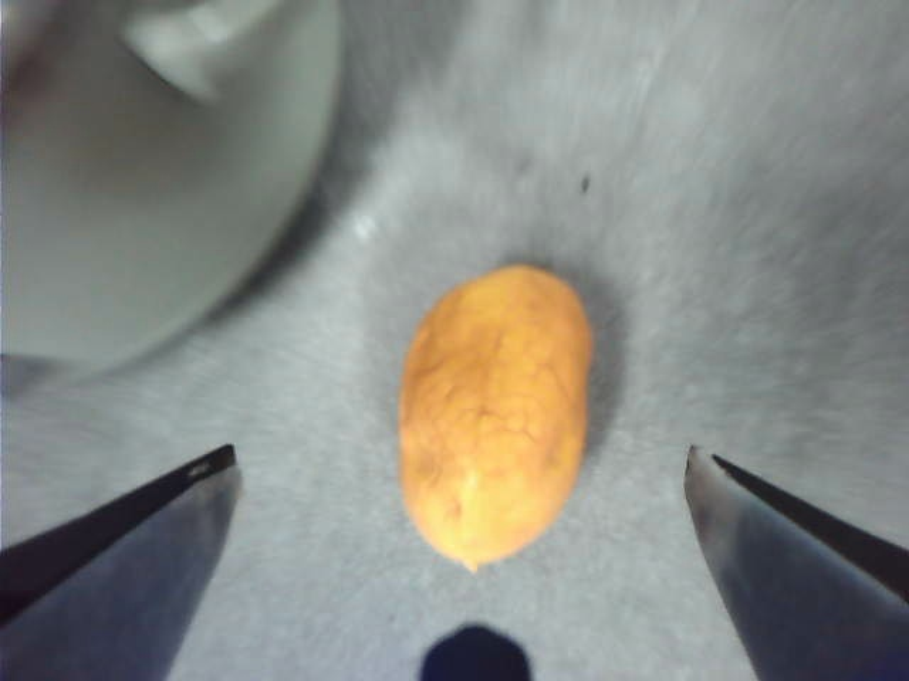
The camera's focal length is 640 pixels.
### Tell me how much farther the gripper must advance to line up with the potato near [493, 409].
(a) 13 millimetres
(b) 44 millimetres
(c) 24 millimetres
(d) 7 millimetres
b

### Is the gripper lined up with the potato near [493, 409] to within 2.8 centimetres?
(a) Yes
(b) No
a

